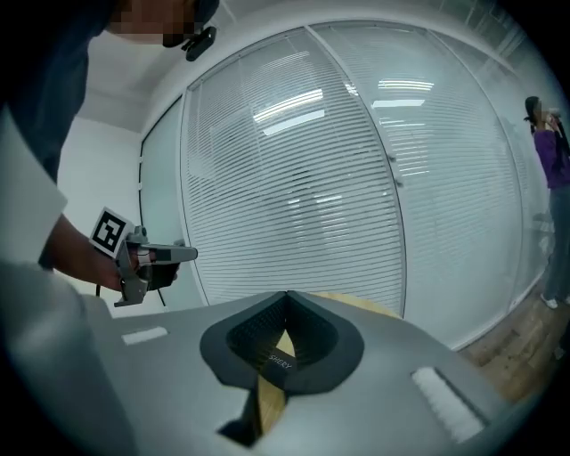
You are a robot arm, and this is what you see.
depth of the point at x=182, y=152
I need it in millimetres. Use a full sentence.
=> The z-distance from the camera to the point at x=182, y=152 is 769 mm.
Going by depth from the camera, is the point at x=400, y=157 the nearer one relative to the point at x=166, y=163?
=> yep
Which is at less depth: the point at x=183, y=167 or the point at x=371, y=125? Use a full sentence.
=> Depth-wise, of the point at x=183, y=167 and the point at x=371, y=125, the nearer is the point at x=371, y=125.
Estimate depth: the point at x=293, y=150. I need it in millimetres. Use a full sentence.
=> The estimated depth of the point at x=293, y=150 from the camera is 524 mm.
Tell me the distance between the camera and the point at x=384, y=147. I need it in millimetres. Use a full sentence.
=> The range from the camera to the point at x=384, y=147 is 400 mm.
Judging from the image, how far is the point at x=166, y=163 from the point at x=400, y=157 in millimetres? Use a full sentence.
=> Measured point to point, the point at x=166, y=163 and the point at x=400, y=157 are 1500 mm apart.
